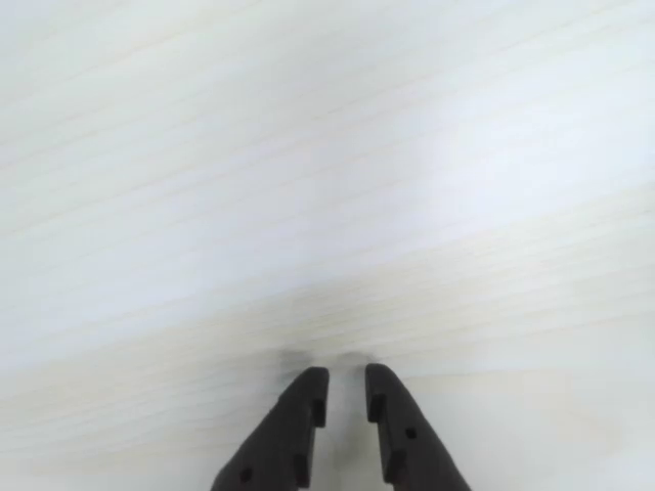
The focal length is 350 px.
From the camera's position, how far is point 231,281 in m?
0.126

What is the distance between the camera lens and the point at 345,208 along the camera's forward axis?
120 mm

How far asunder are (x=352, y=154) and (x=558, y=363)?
0.094 m

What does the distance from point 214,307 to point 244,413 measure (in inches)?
1.58

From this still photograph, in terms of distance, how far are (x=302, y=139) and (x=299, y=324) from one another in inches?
2.51

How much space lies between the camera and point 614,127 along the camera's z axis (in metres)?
0.108

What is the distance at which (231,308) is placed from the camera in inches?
4.99

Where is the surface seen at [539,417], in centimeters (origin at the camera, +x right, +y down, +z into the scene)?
(7.7, 4.8, 11.4)

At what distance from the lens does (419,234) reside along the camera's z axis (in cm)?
11.7

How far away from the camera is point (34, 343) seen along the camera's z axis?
0.460 ft

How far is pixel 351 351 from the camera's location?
0.122 m

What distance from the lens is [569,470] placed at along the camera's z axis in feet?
0.374

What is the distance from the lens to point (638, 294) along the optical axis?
10.9 centimetres

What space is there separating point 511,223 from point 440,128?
0.124 ft

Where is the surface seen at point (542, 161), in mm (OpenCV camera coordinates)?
(76, -34, 111)

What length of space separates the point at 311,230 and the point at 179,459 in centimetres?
9.8

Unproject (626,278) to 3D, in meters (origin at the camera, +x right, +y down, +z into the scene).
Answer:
(0.101, 0.003, 0.109)
